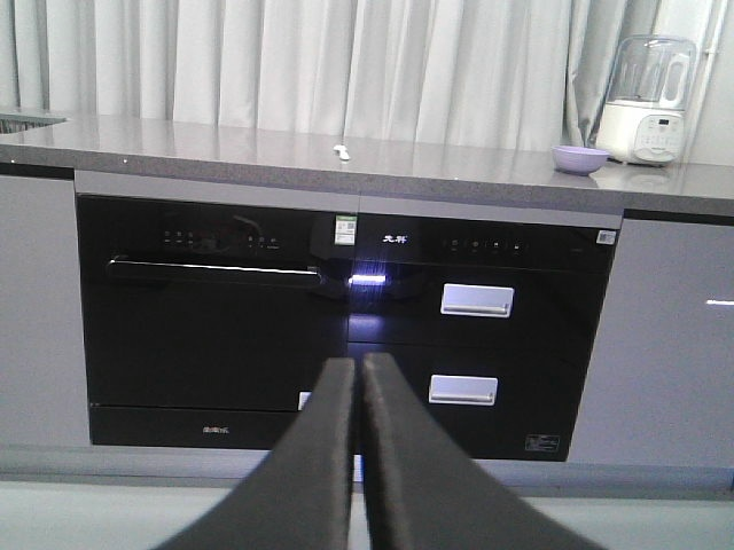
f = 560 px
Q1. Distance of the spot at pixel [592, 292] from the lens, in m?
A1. 1.27

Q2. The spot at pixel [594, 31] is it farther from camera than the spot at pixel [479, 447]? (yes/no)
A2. Yes

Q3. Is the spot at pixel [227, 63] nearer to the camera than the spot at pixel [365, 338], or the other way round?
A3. spot at pixel [365, 338]

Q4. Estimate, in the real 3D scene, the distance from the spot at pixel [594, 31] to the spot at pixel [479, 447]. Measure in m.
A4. 1.28

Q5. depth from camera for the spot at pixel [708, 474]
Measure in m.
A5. 1.49

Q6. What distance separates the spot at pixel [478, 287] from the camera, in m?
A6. 1.26

